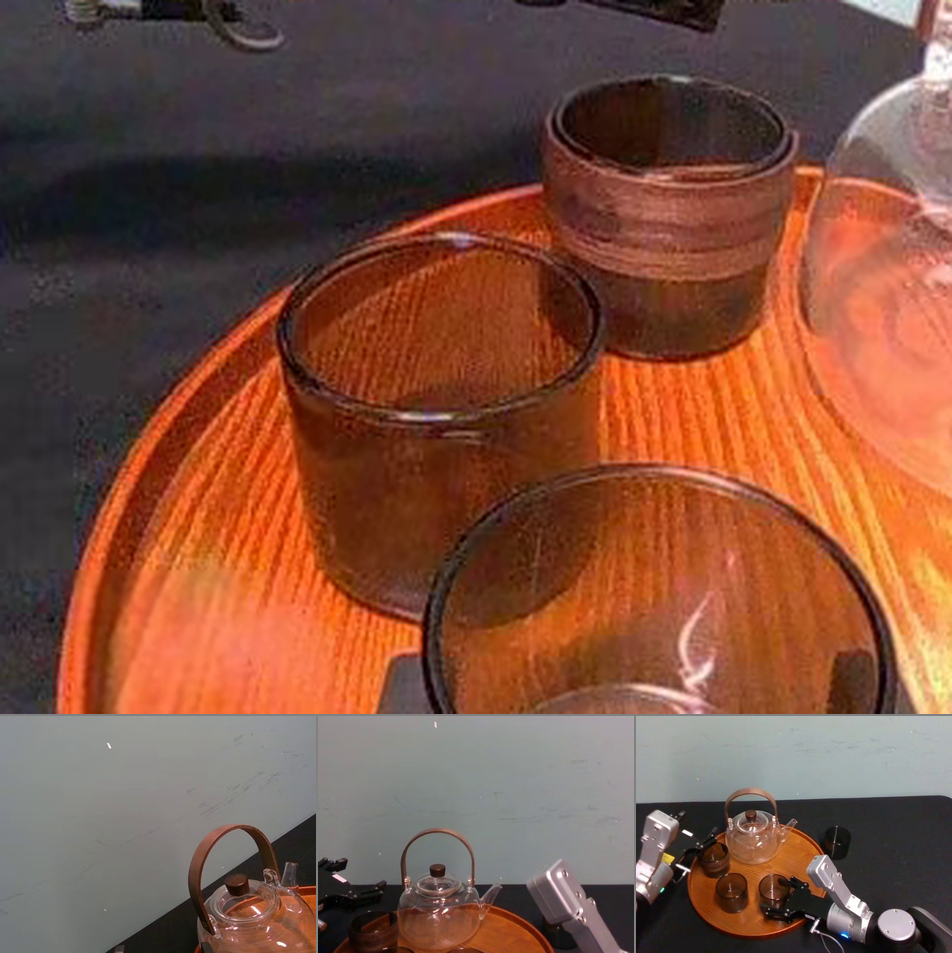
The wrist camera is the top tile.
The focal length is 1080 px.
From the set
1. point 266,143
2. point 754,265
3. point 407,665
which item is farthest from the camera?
point 266,143

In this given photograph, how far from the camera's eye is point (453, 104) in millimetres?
458

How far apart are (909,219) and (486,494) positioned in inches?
4.64

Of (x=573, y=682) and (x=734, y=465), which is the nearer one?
(x=573, y=682)

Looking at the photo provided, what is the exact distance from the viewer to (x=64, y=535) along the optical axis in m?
0.264

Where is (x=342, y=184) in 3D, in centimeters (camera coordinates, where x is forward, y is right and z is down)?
(40.4, -4.8, -6.4)

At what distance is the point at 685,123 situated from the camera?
328 mm

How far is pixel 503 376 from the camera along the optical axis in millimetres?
268

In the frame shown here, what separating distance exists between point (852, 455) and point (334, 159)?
235 millimetres

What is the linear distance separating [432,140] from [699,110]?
0.451 feet

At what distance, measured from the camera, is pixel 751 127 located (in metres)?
0.312

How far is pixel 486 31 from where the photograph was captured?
52.8cm

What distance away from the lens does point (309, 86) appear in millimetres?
479

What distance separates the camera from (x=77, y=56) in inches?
20.15

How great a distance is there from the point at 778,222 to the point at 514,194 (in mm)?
98

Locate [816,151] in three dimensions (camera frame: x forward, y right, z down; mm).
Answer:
(420, 137, -83)

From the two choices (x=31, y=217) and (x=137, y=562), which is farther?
(x=31, y=217)

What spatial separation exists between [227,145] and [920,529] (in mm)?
301

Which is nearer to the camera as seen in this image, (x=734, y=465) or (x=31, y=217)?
(x=734, y=465)

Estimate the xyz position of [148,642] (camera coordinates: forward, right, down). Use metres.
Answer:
(0.232, -0.068, 0.060)

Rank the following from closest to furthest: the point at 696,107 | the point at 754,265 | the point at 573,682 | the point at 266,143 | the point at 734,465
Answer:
the point at 573,682
the point at 734,465
the point at 754,265
the point at 696,107
the point at 266,143

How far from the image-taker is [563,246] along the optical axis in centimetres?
30.6

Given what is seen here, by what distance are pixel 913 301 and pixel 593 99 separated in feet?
0.394
